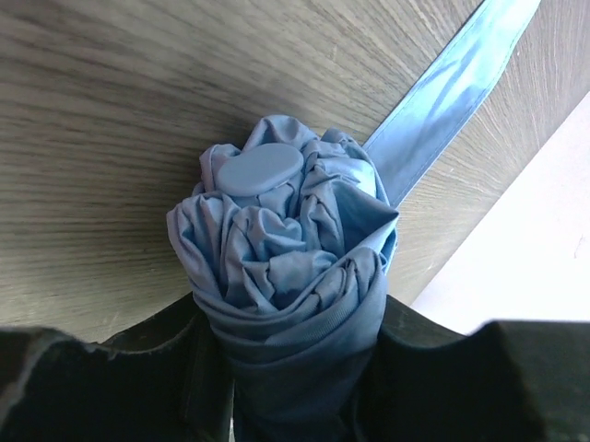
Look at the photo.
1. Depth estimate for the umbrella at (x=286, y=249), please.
3.2 inches
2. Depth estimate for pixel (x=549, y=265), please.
22.9 inches
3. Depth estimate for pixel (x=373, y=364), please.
3.2 inches
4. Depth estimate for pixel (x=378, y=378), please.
3.1 inches
